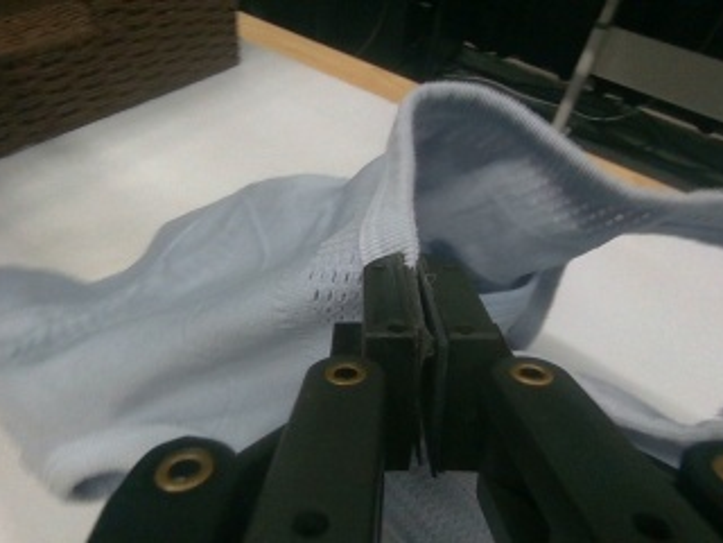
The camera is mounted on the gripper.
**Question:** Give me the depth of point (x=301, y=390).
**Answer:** Approximately 6.9 cm

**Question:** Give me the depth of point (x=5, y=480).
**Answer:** Approximately 21.0 cm

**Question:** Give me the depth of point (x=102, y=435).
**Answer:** Approximately 20.2 cm

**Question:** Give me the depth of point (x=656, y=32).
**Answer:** Approximately 148.1 cm

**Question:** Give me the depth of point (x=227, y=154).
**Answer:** Approximately 39.0 cm

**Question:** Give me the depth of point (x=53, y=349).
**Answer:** Approximately 23.2 cm

